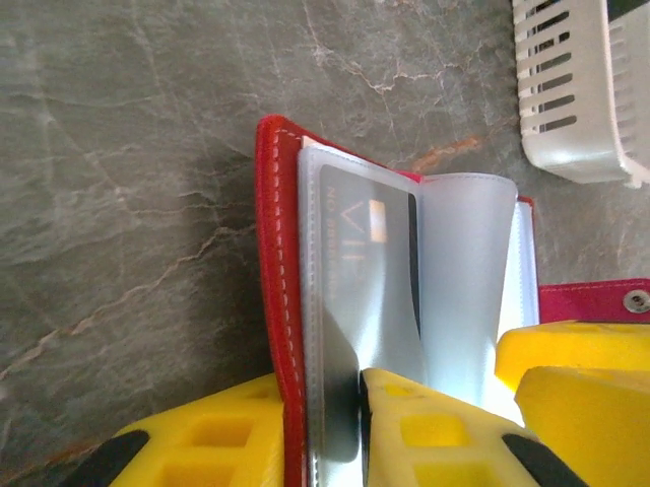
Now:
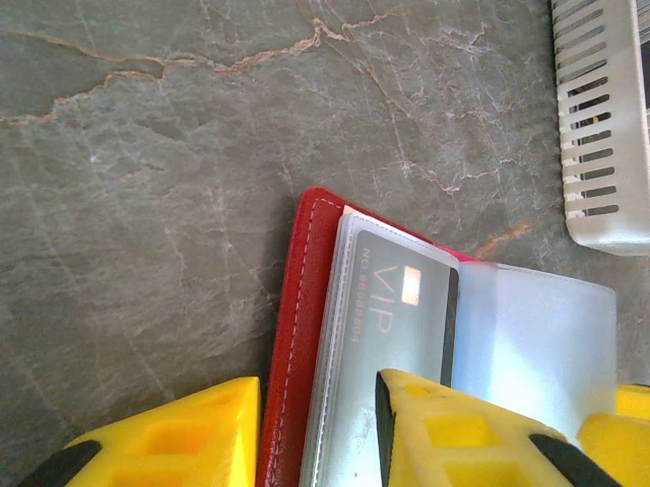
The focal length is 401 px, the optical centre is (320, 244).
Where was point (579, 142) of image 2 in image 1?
[536, 50]
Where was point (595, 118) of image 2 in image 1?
[553, 20]
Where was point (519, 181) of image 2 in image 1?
[467, 90]
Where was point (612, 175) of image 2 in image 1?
[570, 82]
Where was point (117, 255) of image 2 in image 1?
out of view
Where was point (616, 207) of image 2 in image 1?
[574, 118]
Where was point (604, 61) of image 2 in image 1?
out of view
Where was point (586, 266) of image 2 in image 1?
[545, 192]
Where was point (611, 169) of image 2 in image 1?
[569, 76]
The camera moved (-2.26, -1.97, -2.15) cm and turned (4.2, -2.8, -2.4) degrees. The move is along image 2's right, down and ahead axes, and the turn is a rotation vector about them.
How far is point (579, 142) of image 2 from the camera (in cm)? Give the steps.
Same point in image 1: (536, 50)
Lens distortion: small
Corrected for the turn = (536, 50) rotated by (-4.2, 2.8, 2.4) degrees = (562, 90)
Parallax in y = 90 - 142 = -52 px
Pixels from centre = 90 - 244 = -154 px
Depth = (focal length × move down - pixels from centre × move ahead) / parallax = (401 × (-1.97) - (-154) × (-2.15)) / (-52) = (-789.97 - 331.1) / (-52) = -1121.07 / (-52) = 21.6 cm
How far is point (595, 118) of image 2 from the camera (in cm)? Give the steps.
Same point in image 1: (553, 20)
Lens distortion: small
Corrected for the turn = (553, 20) rotated by (-4.2, 2.8, 2.4) degrees = (579, 61)
Parallax in y = 61 - 118 = -57 px
Pixels from centre = 61 - 244 = -183 px
Depth = (focal length × move down - pixels from centre × move ahead) / parallax = (401 × (-1.97) - (-183) × (-2.15)) / (-57) = (-789.97 - 393.45) / (-57) = -1183.42 / (-57) = 20.8 cm
